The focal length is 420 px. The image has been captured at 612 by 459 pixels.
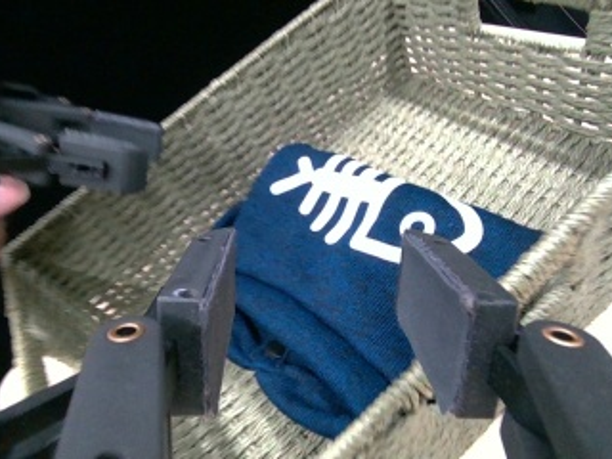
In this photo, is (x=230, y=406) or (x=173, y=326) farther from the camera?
(x=230, y=406)

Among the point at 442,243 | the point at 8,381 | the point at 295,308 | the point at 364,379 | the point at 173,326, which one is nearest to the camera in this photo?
the point at 173,326

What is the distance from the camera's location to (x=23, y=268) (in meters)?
0.28

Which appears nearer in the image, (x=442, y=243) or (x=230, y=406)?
(x=442, y=243)

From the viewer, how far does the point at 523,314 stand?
0.19 meters

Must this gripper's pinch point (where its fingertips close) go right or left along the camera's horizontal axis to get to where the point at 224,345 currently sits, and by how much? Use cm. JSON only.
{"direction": "left", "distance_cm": 1.8}

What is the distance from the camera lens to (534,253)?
15.3 centimetres

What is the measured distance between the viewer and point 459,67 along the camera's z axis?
367 millimetres

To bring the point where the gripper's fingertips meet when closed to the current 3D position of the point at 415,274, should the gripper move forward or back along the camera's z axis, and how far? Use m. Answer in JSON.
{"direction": "back", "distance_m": 0.019}

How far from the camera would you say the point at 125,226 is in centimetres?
32.6

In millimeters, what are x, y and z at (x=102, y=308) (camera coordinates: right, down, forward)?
(-176, 69, 346)

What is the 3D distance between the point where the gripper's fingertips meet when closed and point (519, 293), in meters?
0.09

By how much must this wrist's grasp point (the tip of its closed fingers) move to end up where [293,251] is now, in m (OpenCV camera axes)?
(-0.010, 0.008, 0.167)

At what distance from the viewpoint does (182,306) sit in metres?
0.07

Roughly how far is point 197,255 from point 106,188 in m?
0.14

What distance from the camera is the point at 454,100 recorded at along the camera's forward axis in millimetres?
385

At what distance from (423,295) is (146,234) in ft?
0.98

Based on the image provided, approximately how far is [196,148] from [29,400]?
28.9cm

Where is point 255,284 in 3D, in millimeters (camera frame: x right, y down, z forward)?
(-33, 35, 269)

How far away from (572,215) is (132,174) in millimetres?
188

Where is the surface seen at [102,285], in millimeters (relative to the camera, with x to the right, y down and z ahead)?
(-172, 48, 338)

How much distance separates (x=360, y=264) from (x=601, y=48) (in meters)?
0.20

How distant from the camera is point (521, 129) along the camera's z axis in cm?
33.9

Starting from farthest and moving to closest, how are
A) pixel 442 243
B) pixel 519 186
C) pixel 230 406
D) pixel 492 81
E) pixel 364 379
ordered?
pixel 492 81 > pixel 519 186 > pixel 230 406 > pixel 364 379 > pixel 442 243

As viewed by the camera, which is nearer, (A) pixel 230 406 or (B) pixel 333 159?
(A) pixel 230 406

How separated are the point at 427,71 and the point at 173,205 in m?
0.27

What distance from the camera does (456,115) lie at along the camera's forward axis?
1.226 feet
